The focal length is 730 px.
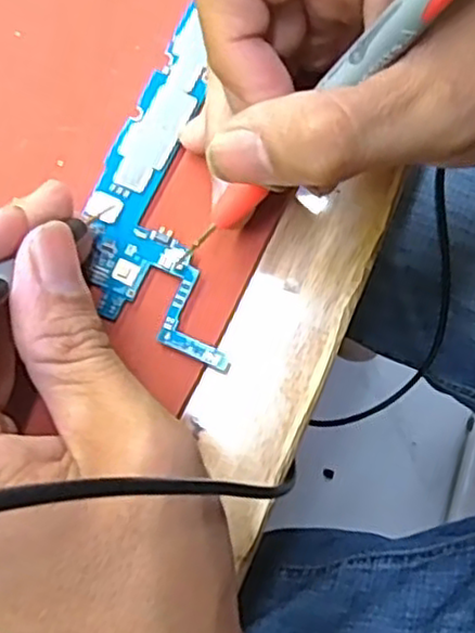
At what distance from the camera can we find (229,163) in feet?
0.595

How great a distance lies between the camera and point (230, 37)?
0.565 ft

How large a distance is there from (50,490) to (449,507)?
2.938 feet

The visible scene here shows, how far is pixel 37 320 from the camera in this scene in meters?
0.176

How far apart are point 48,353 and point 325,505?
2.591 feet

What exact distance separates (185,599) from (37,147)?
148 millimetres

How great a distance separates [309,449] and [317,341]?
0.733 meters

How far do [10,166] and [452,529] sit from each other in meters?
0.361

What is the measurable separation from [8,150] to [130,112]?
0.135ft

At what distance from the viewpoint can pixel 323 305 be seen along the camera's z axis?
232 mm

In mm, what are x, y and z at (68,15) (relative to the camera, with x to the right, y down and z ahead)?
(-57, -103, 247)

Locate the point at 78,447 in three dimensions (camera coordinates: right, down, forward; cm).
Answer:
(-3.5, 2.9, 16.7)

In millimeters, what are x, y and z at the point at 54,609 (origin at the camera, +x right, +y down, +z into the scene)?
(-37, 60, 155)

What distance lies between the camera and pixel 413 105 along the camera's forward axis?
0.551ft

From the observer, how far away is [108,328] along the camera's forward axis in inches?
8.88

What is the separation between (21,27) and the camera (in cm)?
24.6

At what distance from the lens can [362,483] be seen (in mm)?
927

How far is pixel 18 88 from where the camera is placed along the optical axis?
24.2cm
